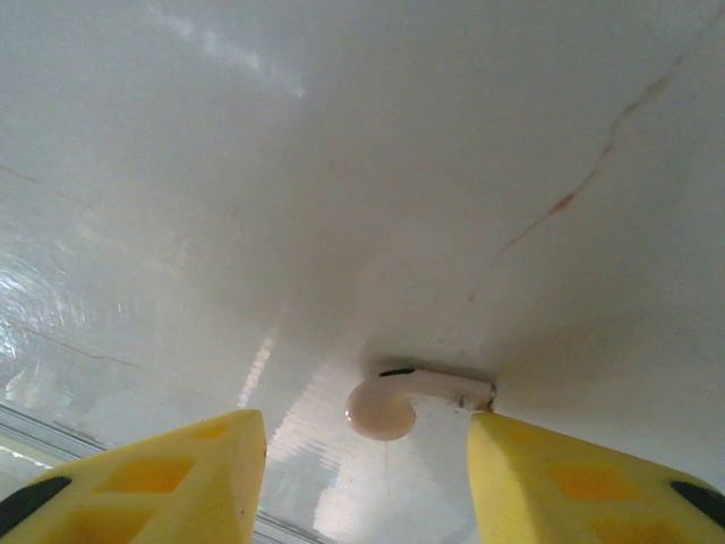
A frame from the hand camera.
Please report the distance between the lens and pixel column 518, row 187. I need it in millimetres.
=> Maybe 62 mm.
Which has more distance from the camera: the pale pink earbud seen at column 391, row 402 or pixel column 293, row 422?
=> Farther: pixel column 293, row 422
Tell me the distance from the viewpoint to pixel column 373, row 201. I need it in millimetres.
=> Close to 69 mm.
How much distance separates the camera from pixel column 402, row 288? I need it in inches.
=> 3.2 in, roughly.
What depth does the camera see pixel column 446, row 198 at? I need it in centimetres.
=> Roughly 6.6 cm.
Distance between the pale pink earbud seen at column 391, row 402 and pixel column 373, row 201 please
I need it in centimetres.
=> Around 5.0 cm.
